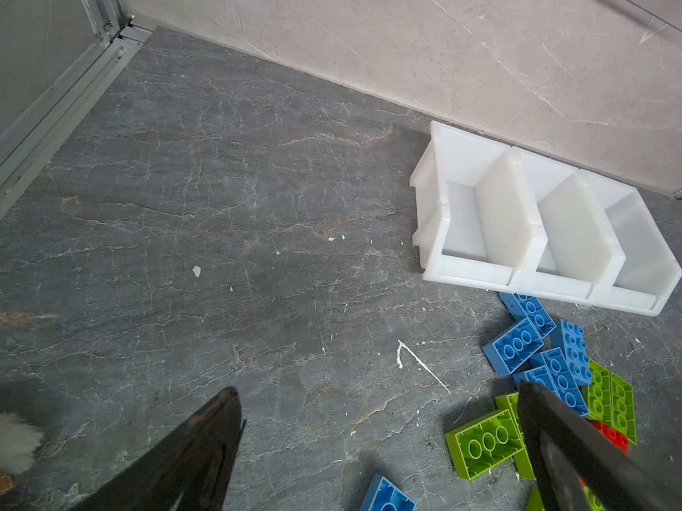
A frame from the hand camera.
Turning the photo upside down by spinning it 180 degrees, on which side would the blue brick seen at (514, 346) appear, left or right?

Left

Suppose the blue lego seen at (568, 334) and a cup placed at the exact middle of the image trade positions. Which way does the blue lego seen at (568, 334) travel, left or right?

Left

